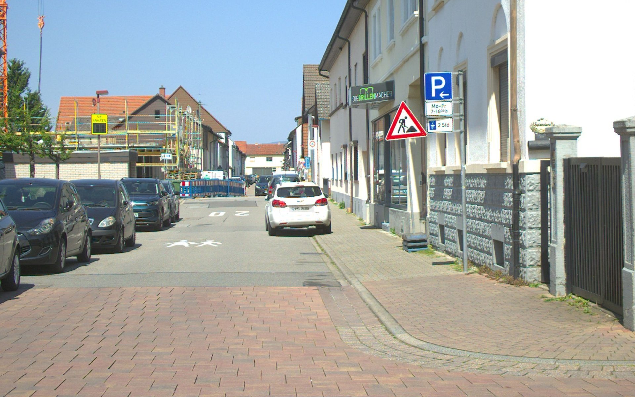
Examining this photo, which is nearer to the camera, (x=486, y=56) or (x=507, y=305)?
(x=507, y=305)

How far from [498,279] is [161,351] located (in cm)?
702

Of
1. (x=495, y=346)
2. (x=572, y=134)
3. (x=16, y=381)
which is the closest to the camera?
(x=16, y=381)

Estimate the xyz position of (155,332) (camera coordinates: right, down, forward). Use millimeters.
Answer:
(-1610, 1380, 11431)

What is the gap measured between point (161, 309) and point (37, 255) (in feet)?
18.6

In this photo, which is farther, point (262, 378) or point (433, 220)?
point (433, 220)

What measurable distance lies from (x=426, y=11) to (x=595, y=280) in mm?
14375

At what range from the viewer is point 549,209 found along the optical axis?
558 inches

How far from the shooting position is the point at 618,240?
36.8 ft

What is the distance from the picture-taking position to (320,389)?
8063 millimetres

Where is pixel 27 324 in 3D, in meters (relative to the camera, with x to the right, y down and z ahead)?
(-3.14, 1.41, 12.36)

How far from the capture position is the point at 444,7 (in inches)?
835

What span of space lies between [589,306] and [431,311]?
1.77 metres

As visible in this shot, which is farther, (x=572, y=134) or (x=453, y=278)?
(x=453, y=278)

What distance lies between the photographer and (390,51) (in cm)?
3343

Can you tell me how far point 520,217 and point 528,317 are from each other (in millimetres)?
3529

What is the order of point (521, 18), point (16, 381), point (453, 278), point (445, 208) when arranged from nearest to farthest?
point (16, 381) → point (521, 18) → point (453, 278) → point (445, 208)

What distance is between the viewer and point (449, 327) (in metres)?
11.4

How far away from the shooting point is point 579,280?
12.6 meters

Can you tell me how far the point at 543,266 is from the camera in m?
14.2

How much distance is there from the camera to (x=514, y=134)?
16.2 meters

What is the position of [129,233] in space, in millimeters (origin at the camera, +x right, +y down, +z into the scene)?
(-4086, 846, 24946)

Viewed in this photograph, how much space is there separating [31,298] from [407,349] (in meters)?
6.85
